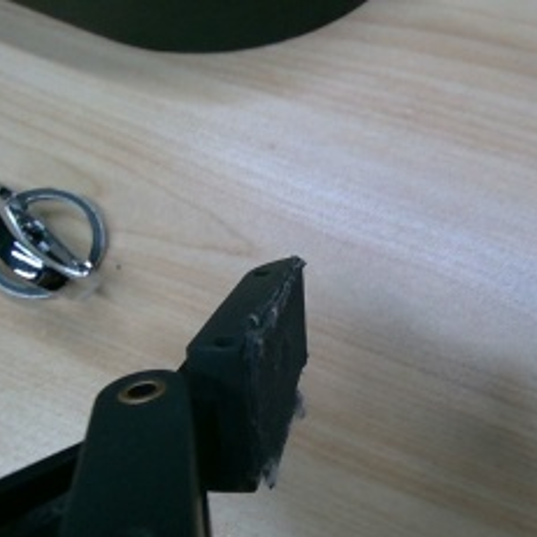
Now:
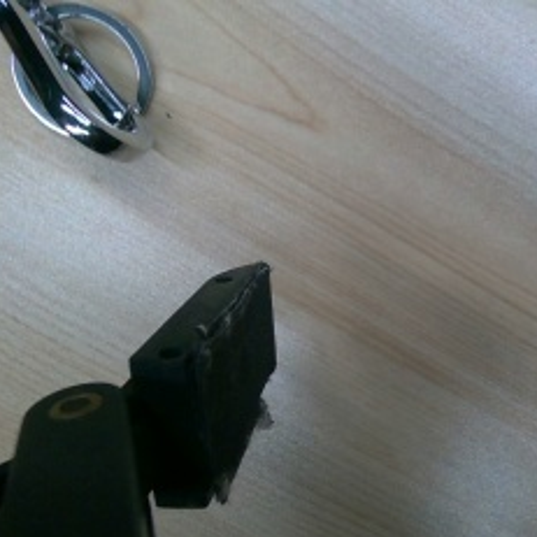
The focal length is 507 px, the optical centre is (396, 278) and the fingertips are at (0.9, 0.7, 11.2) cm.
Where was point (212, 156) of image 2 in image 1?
[158, 295]
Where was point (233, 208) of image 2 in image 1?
[178, 340]
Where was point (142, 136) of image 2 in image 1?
[91, 280]
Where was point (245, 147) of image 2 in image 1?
[189, 282]
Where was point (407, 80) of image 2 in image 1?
[332, 204]
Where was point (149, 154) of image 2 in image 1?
[99, 302]
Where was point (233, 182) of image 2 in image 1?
[178, 315]
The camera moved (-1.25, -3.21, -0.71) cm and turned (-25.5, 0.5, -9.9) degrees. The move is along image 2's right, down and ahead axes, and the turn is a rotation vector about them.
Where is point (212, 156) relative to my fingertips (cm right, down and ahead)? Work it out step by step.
Match in image 1: (158, 295)
Lens distortion: small
Corrected for the turn = (158, 295) rotated by (25.5, -0.5, 9.9) degrees = (148, 8)
Parallax in y = 8 − 156 = -148 px
Pixels from centre = 8 − 278 = -270 px
Depth = (focal length × move down − pixels from centre × move ahead) ÷ parallax = (507 × (-3.21) − (-270) × (-0.71)) ÷ (-148) = (-1627.47 − 191.7) ÷ (-148) = -1819.17 ÷ (-148) = 12.3 cm
Right of the camera = (x − centre x) × depth ÷ focal length = (212 − 396) × 12.3 ÷ 507 = -4.5 cm
Down from the camera = (y − centre y) × depth ÷ focal length = (156 − 278) × 12.3 ÷ 507 = -3.0 cm
From the fingertips = (right, down, depth) − fingertips = (-4.5, -3.0, 12.3) − (0.9, 0.7, 11.2) = (-5.4, -3.7, 1.1) cm
Would the fingertips close on that exact spot? no
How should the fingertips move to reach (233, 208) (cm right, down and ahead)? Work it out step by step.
Match in image 1: (178, 340)
Lens distortion: small
Corrected for the turn = (178, 340) rotated by (25.5, -0.5, 9.9) degrees = (171, 66)
Parallax in y = 66 − 208 = -142 px
Pixels from centre = 66 − 278 = -212 px
Depth = (focal length × move down − pixels from centre × move ahead) ÷ parallax = (507 × (-3.21) − (-212) × (-0.71)) ÷ (-142) = (-1627.47 − 150.52) ÷ (-142) = -1777.99 ÷ (-142) = 12.5 cm
Right of the camera = (x − centre x) × depth ÷ focal length = (233 − 396) × 12.5 ÷ 507 = -4.0 cm
Down from the camera = (y − centre y) × depth ÷ focal length = (208 − 278) × 12.5 ÷ 507 = -1.7 cm
From the fingertips = (right, down, depth) − fingertips = (-4.0, -1.7, 12.5) − (0.9, 0.7, 11.2) = (-4.9, -2.4, 1.3) cm
Would the fingertips close on that exact spot? no
